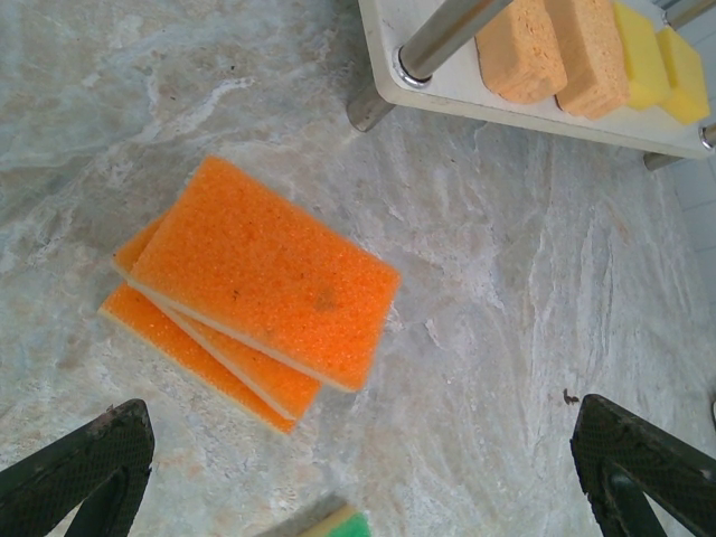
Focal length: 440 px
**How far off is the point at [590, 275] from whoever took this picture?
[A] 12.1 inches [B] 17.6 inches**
[B]

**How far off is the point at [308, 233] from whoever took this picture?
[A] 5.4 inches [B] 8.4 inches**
[B]

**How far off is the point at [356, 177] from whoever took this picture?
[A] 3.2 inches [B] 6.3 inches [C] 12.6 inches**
[C]

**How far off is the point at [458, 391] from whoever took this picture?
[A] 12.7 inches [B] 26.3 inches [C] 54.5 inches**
[A]

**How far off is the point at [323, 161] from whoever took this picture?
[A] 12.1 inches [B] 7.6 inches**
[A]

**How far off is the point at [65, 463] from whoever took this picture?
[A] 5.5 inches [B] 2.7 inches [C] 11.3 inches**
[B]

